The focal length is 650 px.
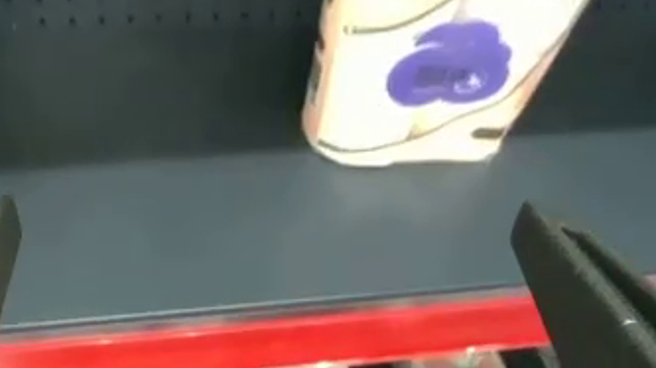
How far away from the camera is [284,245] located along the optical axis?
43.3 cm

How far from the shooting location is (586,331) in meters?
0.112

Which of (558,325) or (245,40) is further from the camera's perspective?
(245,40)

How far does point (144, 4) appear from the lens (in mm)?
552

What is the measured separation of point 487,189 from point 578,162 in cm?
8.5

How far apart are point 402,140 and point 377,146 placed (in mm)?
18

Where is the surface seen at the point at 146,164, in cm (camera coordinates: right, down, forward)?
(-13.1, -1.5, 46.0)

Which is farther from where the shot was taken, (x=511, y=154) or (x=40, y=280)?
(x=511, y=154)

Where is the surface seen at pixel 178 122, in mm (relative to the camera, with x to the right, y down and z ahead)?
(-116, -47, 494)

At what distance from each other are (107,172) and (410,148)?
218mm

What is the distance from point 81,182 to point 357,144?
7.70 inches

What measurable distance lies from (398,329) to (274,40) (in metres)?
0.283

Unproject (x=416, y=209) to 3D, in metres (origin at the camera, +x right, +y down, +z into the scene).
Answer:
(0.060, 0.019, 0.476)

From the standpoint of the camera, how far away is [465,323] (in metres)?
0.445

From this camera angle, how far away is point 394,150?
48.6cm

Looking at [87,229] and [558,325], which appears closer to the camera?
[558,325]

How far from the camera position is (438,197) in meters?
0.488

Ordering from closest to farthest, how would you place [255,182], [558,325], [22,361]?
[558,325], [22,361], [255,182]

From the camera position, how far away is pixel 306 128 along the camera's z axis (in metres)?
0.494

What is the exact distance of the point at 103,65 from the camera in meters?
0.523

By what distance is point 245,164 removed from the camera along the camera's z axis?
476mm

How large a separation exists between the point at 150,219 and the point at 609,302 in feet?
1.177

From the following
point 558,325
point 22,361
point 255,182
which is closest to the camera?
point 558,325
